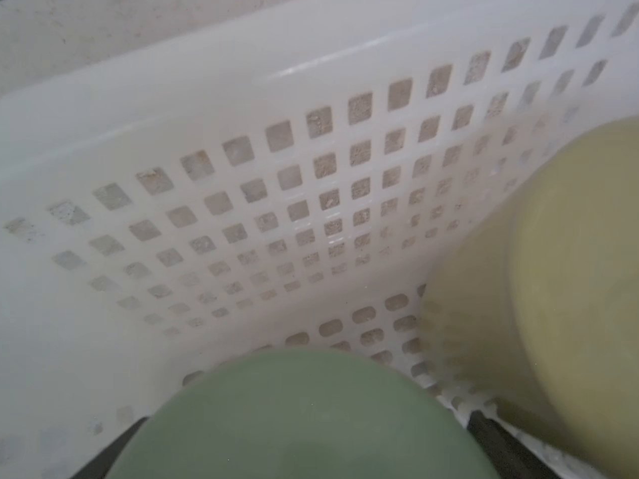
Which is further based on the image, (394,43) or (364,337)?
(364,337)

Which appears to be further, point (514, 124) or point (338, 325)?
point (338, 325)

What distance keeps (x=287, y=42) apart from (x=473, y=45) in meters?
0.042

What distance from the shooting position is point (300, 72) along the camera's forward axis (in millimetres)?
69

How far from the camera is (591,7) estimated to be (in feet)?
0.250

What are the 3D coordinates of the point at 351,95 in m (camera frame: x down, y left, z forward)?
(-0.030, -0.007, 0.076)

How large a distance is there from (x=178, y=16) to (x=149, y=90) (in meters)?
0.147

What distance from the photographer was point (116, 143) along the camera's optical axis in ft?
0.220

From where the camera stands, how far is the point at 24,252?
7.7 centimetres

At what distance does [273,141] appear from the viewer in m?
0.079

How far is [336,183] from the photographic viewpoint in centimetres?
9.5

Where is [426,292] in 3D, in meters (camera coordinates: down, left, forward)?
(0.020, -0.042, 0.132)

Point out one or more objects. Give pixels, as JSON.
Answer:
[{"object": "green canister", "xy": [303, 439]}]

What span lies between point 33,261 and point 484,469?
0.107m

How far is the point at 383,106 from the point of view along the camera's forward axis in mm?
80

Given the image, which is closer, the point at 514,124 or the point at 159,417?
the point at 159,417

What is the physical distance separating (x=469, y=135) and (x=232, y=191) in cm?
6.6

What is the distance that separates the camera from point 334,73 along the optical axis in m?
0.071
